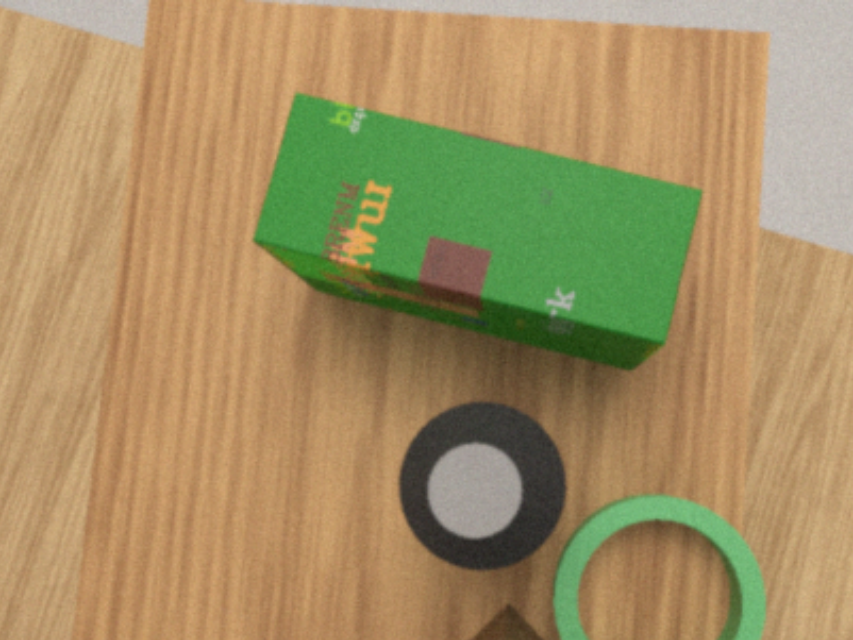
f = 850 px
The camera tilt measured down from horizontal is 79 deg.
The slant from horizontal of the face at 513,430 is 58 deg.
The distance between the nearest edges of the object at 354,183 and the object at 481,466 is 3.7 centimetres.
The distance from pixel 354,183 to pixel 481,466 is 13.0 centimetres.
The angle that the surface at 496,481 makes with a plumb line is 90 deg.
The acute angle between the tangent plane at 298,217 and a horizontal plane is 0 deg.
